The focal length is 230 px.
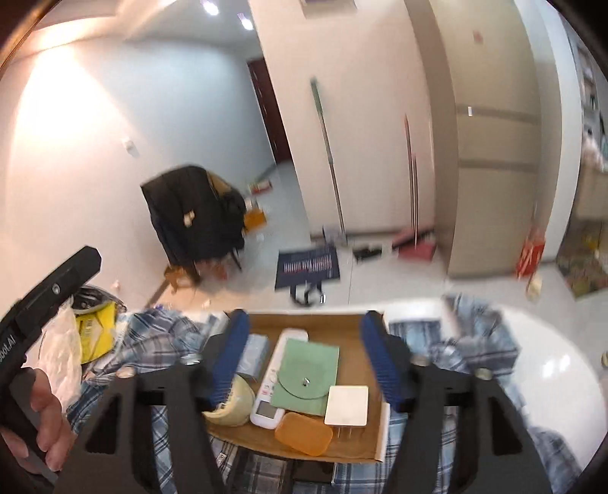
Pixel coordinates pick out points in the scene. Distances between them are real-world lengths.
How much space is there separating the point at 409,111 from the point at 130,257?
2.224m

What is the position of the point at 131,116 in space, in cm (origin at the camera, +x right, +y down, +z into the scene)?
(-147.5, -118.5, 133.6)

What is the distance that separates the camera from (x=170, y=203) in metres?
1.250

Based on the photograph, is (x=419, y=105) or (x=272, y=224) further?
(x=272, y=224)

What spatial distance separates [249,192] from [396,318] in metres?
3.041

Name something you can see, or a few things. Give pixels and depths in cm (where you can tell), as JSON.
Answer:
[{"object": "white remote", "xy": [283, 342], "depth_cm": 30.4}, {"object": "green snap pouch", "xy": [307, 376], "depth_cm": 25.5}, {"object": "round cream tin", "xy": [237, 399], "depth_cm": 21.7}, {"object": "plaid cloth", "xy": [475, 342], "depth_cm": 21.7}, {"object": "shallow cardboard box", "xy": [353, 323], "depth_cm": 29.8}, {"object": "yellow bag", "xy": [93, 330]}]

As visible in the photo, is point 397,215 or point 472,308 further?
point 397,215

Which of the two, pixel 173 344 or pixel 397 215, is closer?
pixel 173 344

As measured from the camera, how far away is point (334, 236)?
68.67 inches

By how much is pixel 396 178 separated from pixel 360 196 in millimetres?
275

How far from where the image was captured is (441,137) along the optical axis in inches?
38.39

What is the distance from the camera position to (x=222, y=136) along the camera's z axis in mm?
2668

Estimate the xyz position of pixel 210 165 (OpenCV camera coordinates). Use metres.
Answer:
(-1.092, -1.039, 2.476)

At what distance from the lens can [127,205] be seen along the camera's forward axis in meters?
1.453

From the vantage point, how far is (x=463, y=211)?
3.106 ft

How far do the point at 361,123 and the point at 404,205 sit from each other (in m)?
0.626

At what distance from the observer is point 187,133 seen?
2053 mm

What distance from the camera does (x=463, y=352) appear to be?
8.69 inches
